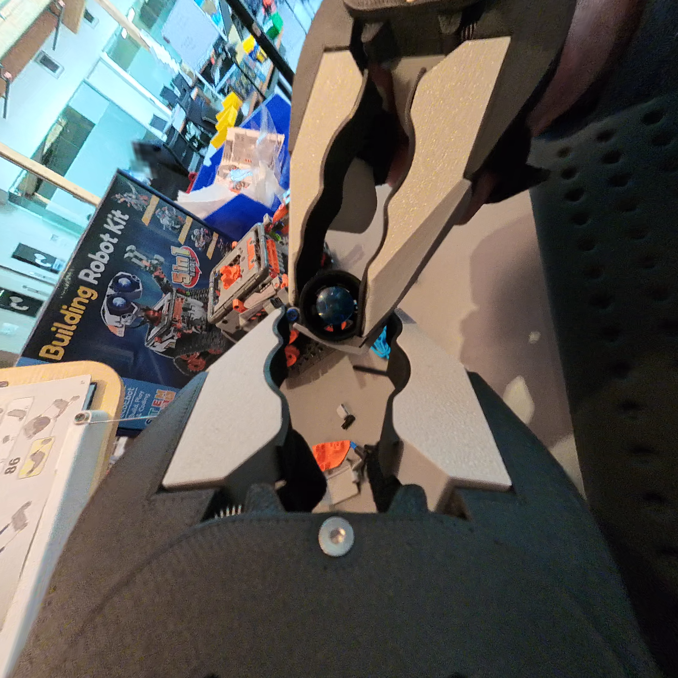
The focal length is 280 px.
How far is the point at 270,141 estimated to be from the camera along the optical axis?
0.410 metres

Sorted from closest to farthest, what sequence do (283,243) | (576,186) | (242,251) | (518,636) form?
(518,636), (576,186), (242,251), (283,243)

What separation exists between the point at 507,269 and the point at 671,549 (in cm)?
18.9

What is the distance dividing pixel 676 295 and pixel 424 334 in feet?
0.526

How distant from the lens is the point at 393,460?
0.072 meters

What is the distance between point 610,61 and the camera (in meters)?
0.121

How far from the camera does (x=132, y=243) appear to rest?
1.232ft

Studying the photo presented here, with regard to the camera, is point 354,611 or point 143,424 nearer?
point 354,611

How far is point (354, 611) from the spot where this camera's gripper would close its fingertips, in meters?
0.123

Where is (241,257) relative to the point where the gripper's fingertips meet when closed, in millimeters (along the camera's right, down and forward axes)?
(-105, -71, 152)

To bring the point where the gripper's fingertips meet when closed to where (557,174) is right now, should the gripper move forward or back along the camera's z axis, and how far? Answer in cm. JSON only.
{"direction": "forward", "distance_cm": 6.7}

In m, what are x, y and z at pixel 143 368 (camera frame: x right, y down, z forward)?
(-0.257, 0.039, 0.374)

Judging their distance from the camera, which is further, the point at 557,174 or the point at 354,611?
the point at 557,174

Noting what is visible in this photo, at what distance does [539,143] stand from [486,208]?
0.058 meters

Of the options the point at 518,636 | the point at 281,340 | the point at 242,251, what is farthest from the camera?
the point at 242,251

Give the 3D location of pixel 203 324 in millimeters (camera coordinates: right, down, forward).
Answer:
(-207, -22, 434)

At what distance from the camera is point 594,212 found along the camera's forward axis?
195 mm

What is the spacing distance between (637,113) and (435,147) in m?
0.226

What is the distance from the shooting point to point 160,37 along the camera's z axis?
16.127 feet

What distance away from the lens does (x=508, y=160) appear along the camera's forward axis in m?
0.110

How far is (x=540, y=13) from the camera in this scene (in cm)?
8.1

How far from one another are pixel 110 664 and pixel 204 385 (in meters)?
0.058

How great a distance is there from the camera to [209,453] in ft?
0.220

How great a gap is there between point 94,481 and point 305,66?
322 millimetres

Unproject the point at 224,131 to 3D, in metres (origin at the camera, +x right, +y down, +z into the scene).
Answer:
(-0.948, -1.716, 2.353)

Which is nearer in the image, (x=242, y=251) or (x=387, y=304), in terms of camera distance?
(x=387, y=304)

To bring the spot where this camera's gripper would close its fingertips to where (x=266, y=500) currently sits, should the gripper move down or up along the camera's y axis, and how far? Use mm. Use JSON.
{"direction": "down", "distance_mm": 48}
